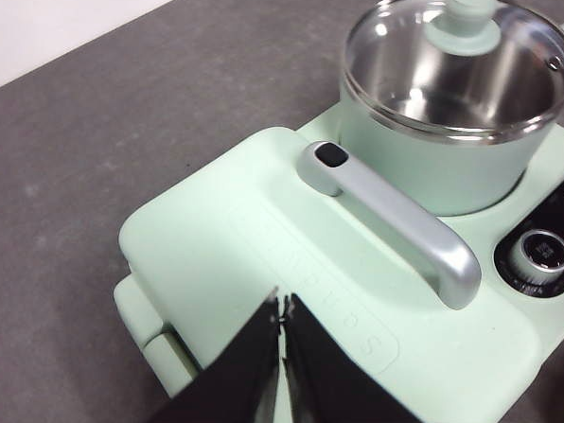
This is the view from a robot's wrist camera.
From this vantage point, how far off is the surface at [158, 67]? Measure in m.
0.559 metres.
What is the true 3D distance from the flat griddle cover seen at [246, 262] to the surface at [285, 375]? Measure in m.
0.077 metres.
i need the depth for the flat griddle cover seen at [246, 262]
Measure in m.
0.287 metres.
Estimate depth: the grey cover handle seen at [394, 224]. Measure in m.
0.255 metres.
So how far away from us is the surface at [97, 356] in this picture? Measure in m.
0.352 metres.
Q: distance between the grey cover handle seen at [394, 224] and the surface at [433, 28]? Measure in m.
0.142 metres.
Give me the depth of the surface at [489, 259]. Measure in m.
0.310 metres.
